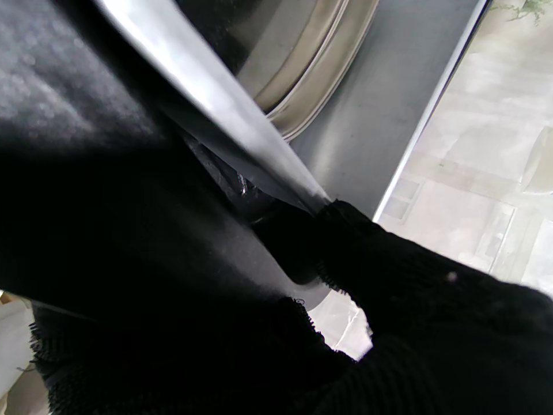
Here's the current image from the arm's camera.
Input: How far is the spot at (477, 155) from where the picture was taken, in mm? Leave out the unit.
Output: 571
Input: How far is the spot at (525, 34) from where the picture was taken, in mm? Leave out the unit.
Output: 672
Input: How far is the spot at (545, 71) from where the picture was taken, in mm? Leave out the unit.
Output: 620
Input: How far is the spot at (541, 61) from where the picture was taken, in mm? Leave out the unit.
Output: 633
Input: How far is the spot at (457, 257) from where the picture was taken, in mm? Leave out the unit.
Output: 503
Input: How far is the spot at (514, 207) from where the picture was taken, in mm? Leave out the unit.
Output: 518
